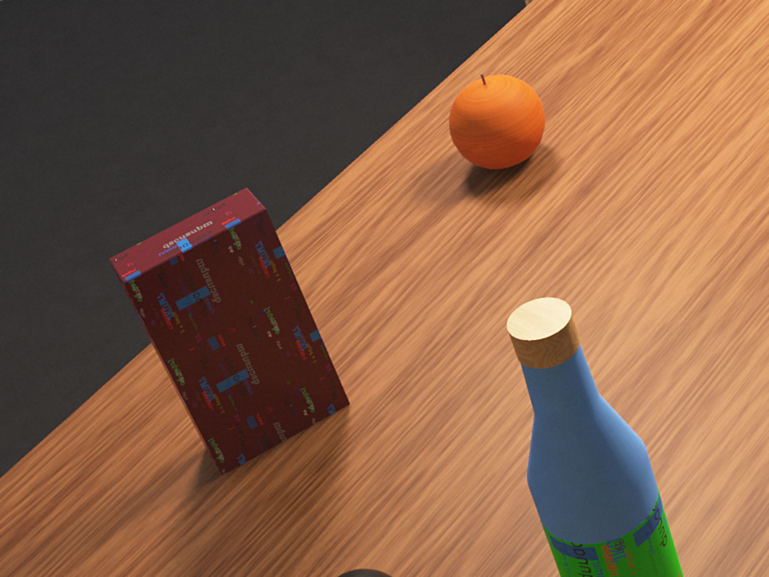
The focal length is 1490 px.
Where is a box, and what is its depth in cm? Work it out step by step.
Pixel: (232, 328)
Edge pixels: (164, 367), (303, 296)
Size in the image = √((303 - 164)² + (367 - 296)²) = 156 px
Actual size ≈ 10.3 cm
Distance from the camera = focal length · actual size / size in the image = 1490 · 10.3 / 156 = 98.4 cm
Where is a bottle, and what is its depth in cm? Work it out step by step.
Pixel: (585, 459)
Edge pixels: (528, 462), (633, 431)
Size in the image = √((633 - 528)² + (462 - 431)²) = 109 px
Actual size ≈ 5.2 cm
Distance from the camera = focal length · actual size / size in the image = 1490 · 5.2 / 109 = 71.1 cm
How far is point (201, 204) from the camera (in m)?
3.077
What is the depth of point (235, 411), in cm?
101.7
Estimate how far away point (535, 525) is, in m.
0.903
